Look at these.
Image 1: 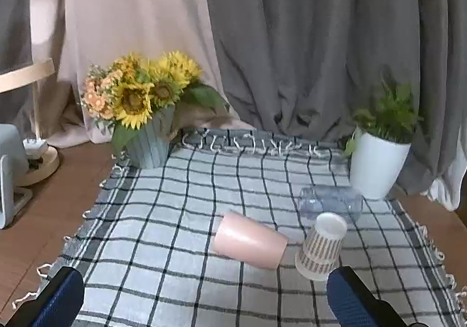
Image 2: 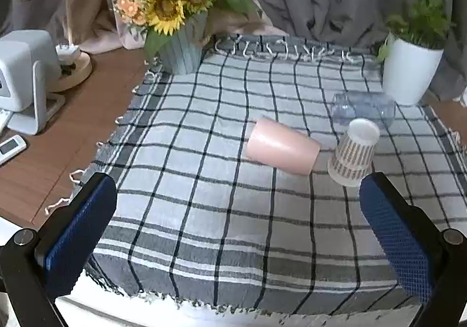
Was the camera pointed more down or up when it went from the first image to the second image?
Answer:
down
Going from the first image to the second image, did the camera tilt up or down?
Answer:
down
